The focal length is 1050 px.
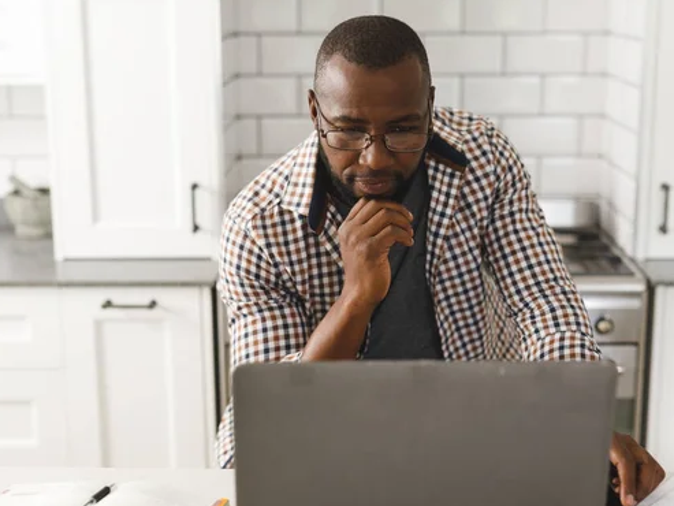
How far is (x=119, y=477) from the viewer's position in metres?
1.55

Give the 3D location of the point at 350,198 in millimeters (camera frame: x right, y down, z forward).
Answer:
(23, -90, 1735)

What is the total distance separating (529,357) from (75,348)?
1.44 m

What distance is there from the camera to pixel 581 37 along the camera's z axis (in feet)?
10.1

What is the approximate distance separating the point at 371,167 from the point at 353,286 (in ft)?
0.62

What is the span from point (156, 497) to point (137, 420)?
1.36 metres

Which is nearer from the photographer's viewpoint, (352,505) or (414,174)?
(352,505)

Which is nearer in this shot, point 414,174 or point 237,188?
point 414,174

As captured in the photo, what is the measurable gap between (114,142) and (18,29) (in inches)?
16.2

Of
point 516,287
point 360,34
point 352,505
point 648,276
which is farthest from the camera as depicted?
point 648,276

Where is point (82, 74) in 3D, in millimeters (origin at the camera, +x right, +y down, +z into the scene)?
(-656, -460, 2706)

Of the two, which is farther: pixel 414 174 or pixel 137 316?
pixel 137 316

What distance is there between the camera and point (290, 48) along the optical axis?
10.1ft

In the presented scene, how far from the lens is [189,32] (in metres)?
2.67

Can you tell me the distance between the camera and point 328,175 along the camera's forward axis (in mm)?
1744

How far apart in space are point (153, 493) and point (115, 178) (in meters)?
1.44

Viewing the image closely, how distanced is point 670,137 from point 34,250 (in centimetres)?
178

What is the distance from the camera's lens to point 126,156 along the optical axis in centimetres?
276

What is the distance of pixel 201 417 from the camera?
2.78 metres

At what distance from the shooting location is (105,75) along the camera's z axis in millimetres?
2713

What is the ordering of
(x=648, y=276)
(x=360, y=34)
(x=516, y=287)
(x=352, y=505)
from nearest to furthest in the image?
(x=352, y=505)
(x=360, y=34)
(x=516, y=287)
(x=648, y=276)

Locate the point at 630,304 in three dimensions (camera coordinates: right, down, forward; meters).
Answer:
(0.75, 0.13, 2.65)

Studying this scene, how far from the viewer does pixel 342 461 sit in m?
0.98
